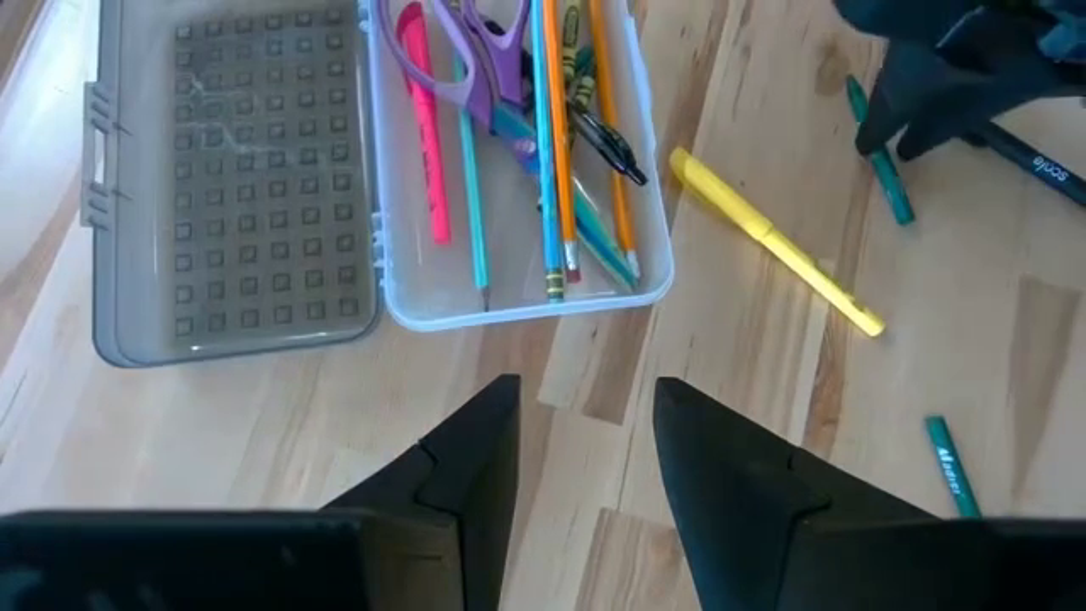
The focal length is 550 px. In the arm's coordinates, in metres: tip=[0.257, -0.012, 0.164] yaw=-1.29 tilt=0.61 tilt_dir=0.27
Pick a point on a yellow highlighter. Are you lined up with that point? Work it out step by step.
Yellow highlighter: at (699, 179)
Going straight down, the gripper lands at: (567, 435)
Gap right in the image ≈ 0.069 m
Gap up in the image ≈ 0.128 m
Image right, in the arm's axes = (cos(yaw), sin(yaw)) = (cos(-1.29), sin(-1.29)) = (0.277, -0.961)
Image up, in the arm's axes = (-sin(yaw), cos(yaw)) = (0.961, 0.277)
Move = gap right × image right + gap up × image up = 0.069 × (0.277, -0.961) + 0.128 × (0.961, 0.277) = (0.142, -0.031) m
Goal = tip + move = (0.257, -0.012) + (0.142, -0.031) = (0.399, -0.043) m
Distance to move = √(0.142² + (-0.031)²) = 0.145 m
Lined up (within 0.02 m)? 0.145 ≥ 0.02, so no
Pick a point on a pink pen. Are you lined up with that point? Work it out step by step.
Pink pen: at (413, 33)
Going straight down, the gripper lands at: (567, 435)
Gap right in the image ≈ -0.083 m
Gap up in the image ≈ 0.215 m
Image right, in the arm's axes = (cos(yaw), sin(yaw)) = (cos(-1.29), sin(-1.29)) = (0.277, -0.961)
Image up, in the arm's axes = (-sin(yaw), cos(yaw)) = (0.961, 0.277)
Move = gap right × image right + gap up × image up = -0.083 × (0.277, -0.961) + 0.215 × (0.961, 0.277) = (0.184, 0.139) m
Goal = tip + move = (0.257, -0.012) + (0.184, 0.139) = (0.441, 0.127) m
Distance to move = √(0.184² + 0.139²) = 0.231 m
Lined up (within 0.02 m)? 0.231 ≥ 0.02, so no
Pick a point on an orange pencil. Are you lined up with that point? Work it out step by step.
Orange pencil: at (555, 82)
Going straight down, the gripper lands at: (567, 435)
Gap right in the image ≈ -0.005 m
Gap up in the image ≈ 0.166 m
Image right, in the arm's axes = (cos(yaw), sin(yaw)) = (cos(-1.29), sin(-1.29)) = (0.277, -0.961)
Image up, in the arm's axes = (-sin(yaw), cos(yaw)) = (0.961, 0.277)
Move = gap right × image right + gap up × image up = -0.005 × (0.277, -0.961) + 0.166 × (0.961, 0.277) = (0.158, 0.051) m
Goal = tip + move = (0.257, -0.012) + (0.158, 0.051) = (0.415, 0.039) m
Distance to move = √(0.158² + 0.051²) = 0.166 m
Lined up (within 0.02 m)? 0.166 ≥ 0.02, so no
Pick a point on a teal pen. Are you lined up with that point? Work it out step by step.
Teal pen: at (947, 459)
Going straight down, the gripper lands at: (567, 435)
Gap right in the image ≈ 0.183 m
Gap up in the image ≈ -0.012 m
Image right, in the arm's axes = (cos(yaw), sin(yaw)) = (cos(-1.29), sin(-1.29)) = (0.277, -0.961)
Image up, in the arm's axes = (-sin(yaw), cos(yaw)) = (0.961, 0.277)
Move = gap right × image right + gap up × image up = 0.183 × (0.277, -0.961) + (-0.012) × (0.961, 0.277) = (0.039, -0.179) m
Goal = tip + move = (0.257, -0.012) + (0.039, -0.179) = (0.296, -0.191) m
Distance to move = √(0.039² + (-0.179)²) = 0.183 m
Lined up (within 0.02 m)? 0.183 ≥ 0.02, so no
